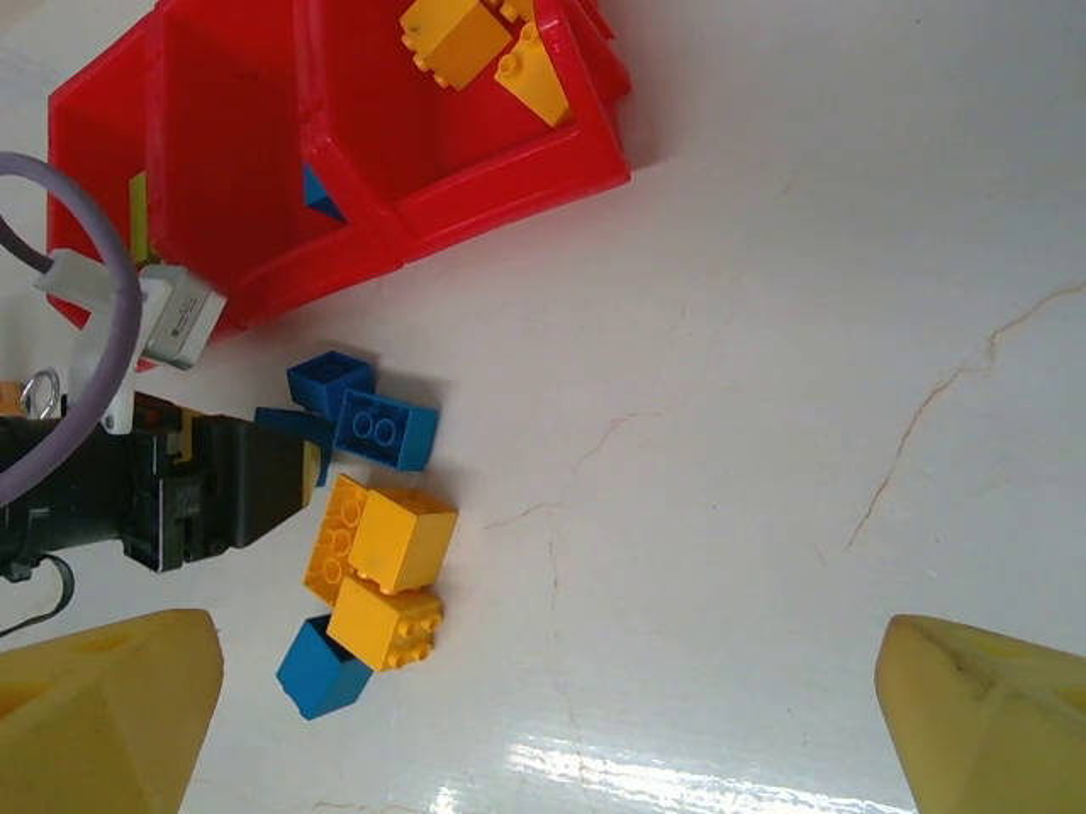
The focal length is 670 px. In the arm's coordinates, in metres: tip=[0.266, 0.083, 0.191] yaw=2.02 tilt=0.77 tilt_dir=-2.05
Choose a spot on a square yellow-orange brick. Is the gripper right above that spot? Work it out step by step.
Square yellow-orange brick: pixel (404, 529)
Going straight down, the gripper lands at: (787, 550)
Gap right in the image ~ -0.161 m
Gap up in the image ~ 0.003 m
Image right, in the arm's axes = (cos(yaw), sin(yaw)) = (cos(2.02), sin(2.02)) = (-0.434, 0.901)
Image up, in the arm's axes = (-sin(yaw), cos(yaw)) = (-0.901, -0.434)
Move = gap right * image right + gap up * image up = -0.161 * (-0.434, 0.901) + 0.003 * (-0.901, -0.434) = (0.067, -0.146) m
New position = tip + move = (0.266, 0.083) + (0.067, -0.146) = (0.333, -0.063) m
Length of the move = sqrt(0.067**2 + (-0.146)**2) = 0.161 m
Lined up (within 0.02 m)? 0.161 >= 0.02, so no
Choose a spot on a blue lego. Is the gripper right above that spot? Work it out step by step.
Blue lego: pixel (323, 677)
Going straight down, the gripper lands at: (787, 550)
Gap right in the image ~ -0.211 m
Gap up in the image ~ -0.069 m
Image right, in the arm's axes = (cos(yaw), sin(yaw)) = (cos(2.02), sin(2.02)) = (-0.434, 0.901)
Image up, in the arm's axes = (-sin(yaw), cos(yaw)) = (-0.901, -0.434)
Move = gap right * image right + gap up * image up = -0.211 * (-0.434, 0.901) + (-0.069) * (-0.901, -0.434) = (0.154, -0.160) m
New position = tip + move = (0.266, 0.083) + (0.154, -0.160) = (0.420, -0.077) m
Length of the move = sqrt(0.154**2 + (-0.160)**2) = 0.222 m
Lined up (within 0.02 m)? 0.222 >= 0.02, so no
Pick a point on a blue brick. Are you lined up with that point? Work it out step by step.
Blue brick: pixel (323, 380)
Going straight down, the gripper lands at: (787, 550)
Gap right in the image ~ -0.221 m
Gap up in the image ~ 0.076 m
Image right, in the arm's axes = (cos(yaw), sin(yaw)) = (cos(2.02), sin(2.02)) = (-0.434, 0.901)
Image up, in the arm's axes = (-sin(yaw), cos(yaw)) = (-0.901, -0.434)
Move = gap right * image right + gap up * image up = -0.221 * (-0.434, 0.901) + 0.076 * (-0.901, -0.434) = (0.027, -0.232) m
New position = tip + move = (0.266, 0.083) + (0.027, -0.232) = (0.293, -0.149) m
Length of the move = sqrt(0.027**2 + (-0.232)**2) = 0.234 m
Lined up (within 0.02 m)? 0.234 >= 0.02, so no
